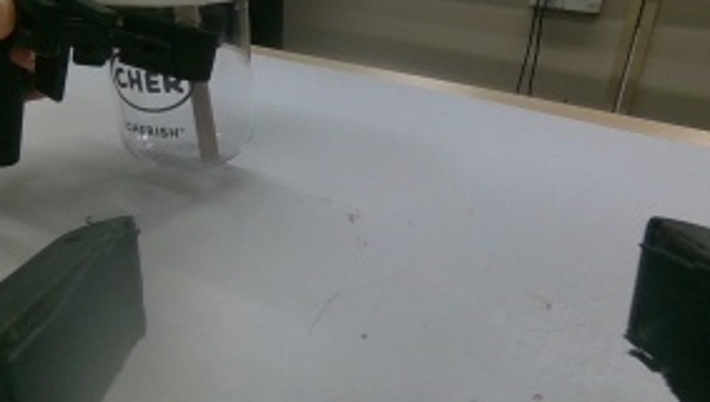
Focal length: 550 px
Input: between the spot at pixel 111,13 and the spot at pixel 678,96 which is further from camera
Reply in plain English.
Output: the spot at pixel 678,96
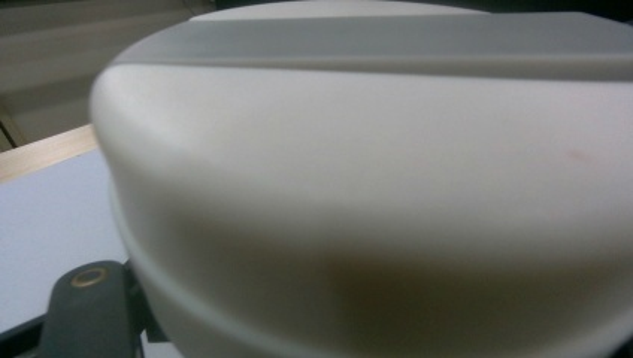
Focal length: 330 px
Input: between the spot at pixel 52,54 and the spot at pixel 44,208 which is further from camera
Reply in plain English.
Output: the spot at pixel 52,54
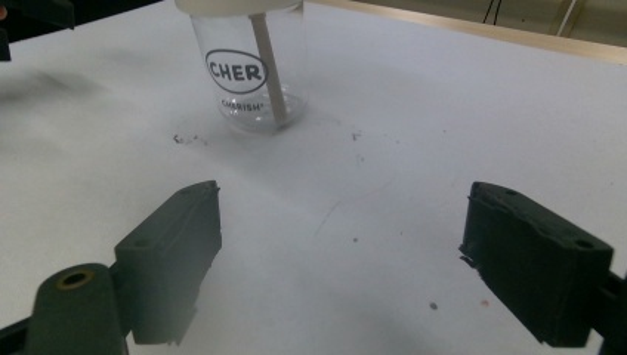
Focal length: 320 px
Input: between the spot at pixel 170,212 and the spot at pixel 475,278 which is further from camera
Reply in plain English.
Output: the spot at pixel 475,278
